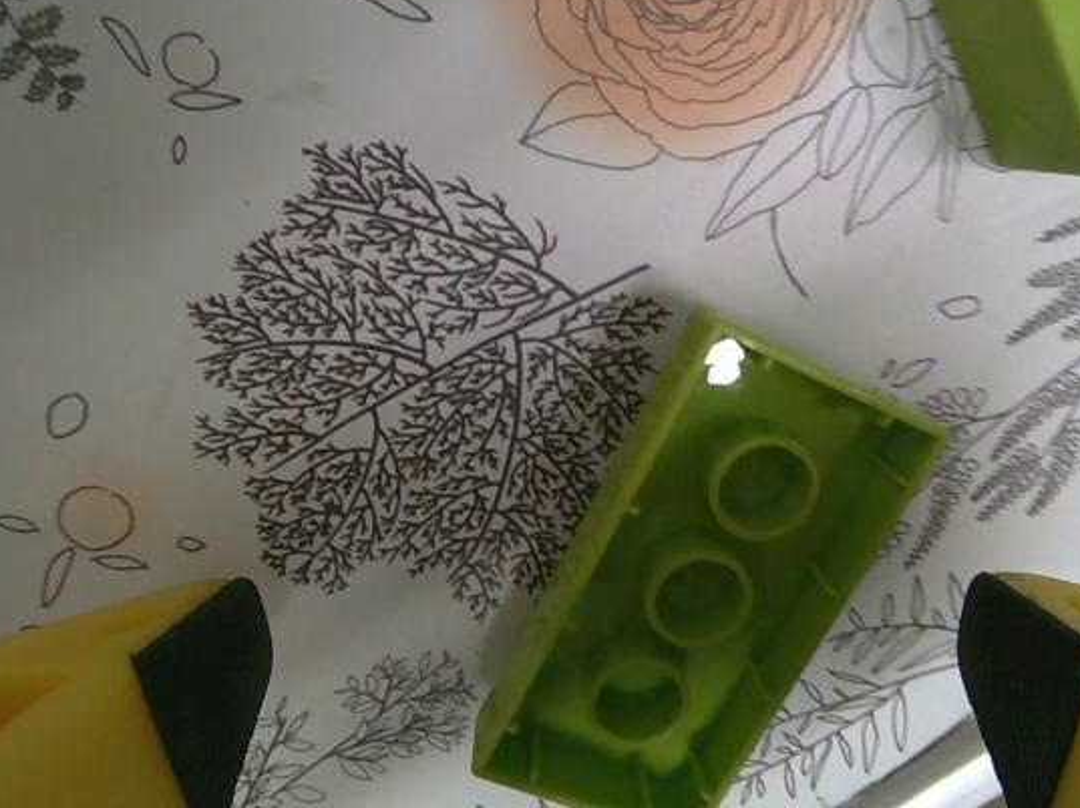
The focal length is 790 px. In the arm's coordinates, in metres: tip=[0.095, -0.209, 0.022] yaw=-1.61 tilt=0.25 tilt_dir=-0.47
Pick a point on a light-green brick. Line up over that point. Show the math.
Light-green brick: pixel (712, 589)
Where the gripper would land: (609, 595)
Gap right in the image ≈ 0.013 m
Gap up in the image ≈ 0.001 m
Image right, in the arm's axes = (cos(yaw), sin(yaw)) = (cos(-1.61), sin(-1.61)) = (-0.039, -0.999)
Image up, in the arm's axes = (-sin(yaw), cos(yaw)) = (0.999, -0.039)
Move = gap right × image right + gap up × image up = 0.013 × (-0.039, -0.999) + 0.001 × (0.999, -0.039) = (0.000, -0.013) m
New position = tip + move = (0.095, -0.209) + (0.000, -0.013) = (0.095, -0.222) m
Distance to move = √(0.000² + (-0.013)²) = 0.013 m
Lined up before the move (within 0.02 m)? 0.013 < 0.02, so yes
